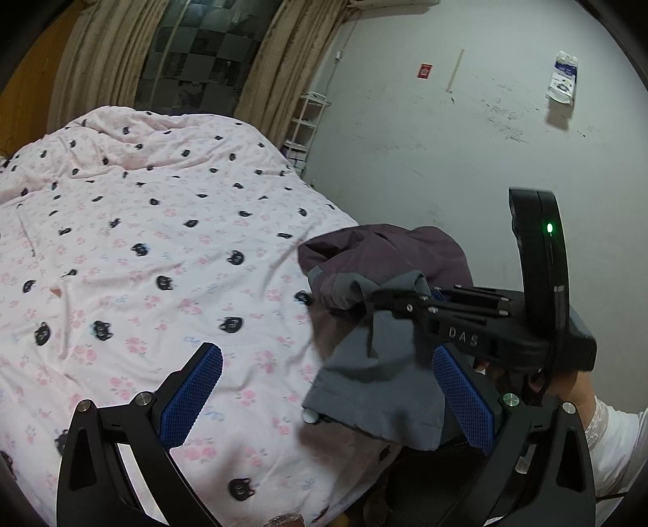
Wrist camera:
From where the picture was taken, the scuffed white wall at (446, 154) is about 116 cm away.
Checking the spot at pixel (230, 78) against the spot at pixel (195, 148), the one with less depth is the spot at pixel (195, 148).
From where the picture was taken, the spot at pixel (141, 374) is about 19 cm away.
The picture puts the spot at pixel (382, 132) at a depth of 146 cm.
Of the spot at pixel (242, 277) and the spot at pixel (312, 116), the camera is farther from the spot at pixel (312, 116).
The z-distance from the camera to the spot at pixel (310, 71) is 164 cm.
